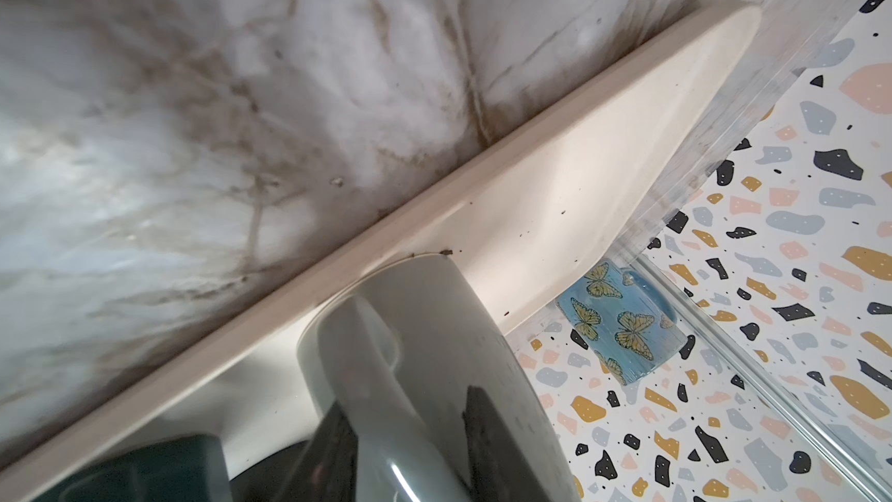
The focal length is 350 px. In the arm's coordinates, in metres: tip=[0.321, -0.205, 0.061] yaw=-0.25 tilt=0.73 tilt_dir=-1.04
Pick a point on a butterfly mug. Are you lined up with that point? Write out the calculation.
Butterfly mug: pixel (615, 308)
Where the gripper would land, going straight down: (342, 267)
Error right in the picture ≈ 0.249 m
Error up in the picture ≈ -0.264 m
Picture right, in the arm's axes = (cos(yaw), sin(yaw)) = (cos(-0.25), sin(-0.25)) = (0.969, -0.247)
Picture up, in the arm's axes = (-sin(yaw), cos(yaw)) = (0.247, 0.969)
Move = error right × picture right + error up × picture up = 0.249 × (0.969, -0.247) + (-0.264) × (0.247, 0.969) = (0.176, -0.317) m
New position = tip + move = (0.321, -0.205) + (0.176, -0.317) = (0.497, -0.522) m
Distance to move = √(0.176² + (-0.317)²) = 0.363 m
Lined up (within 0.02 m)? 0.363 ≥ 0.02, so no
